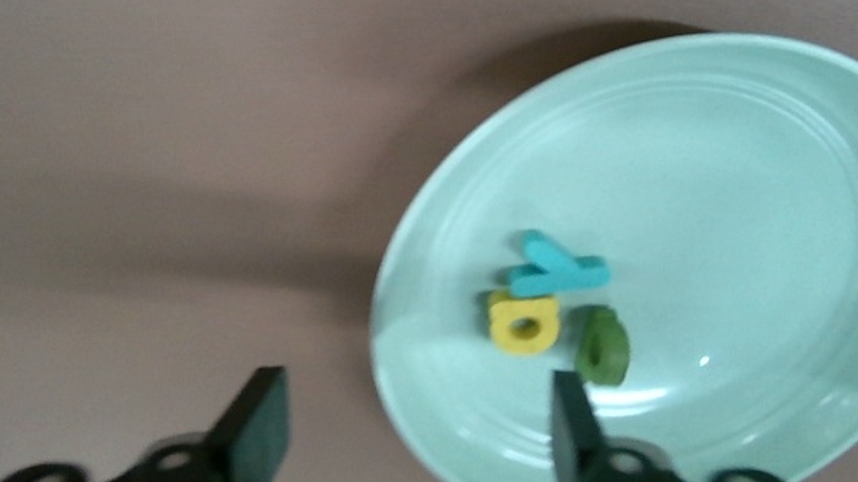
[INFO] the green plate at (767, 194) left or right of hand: Right.
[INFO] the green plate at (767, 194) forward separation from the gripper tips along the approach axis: 5.3 centimeters.
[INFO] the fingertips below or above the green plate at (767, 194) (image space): Below.
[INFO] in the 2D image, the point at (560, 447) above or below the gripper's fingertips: Below.
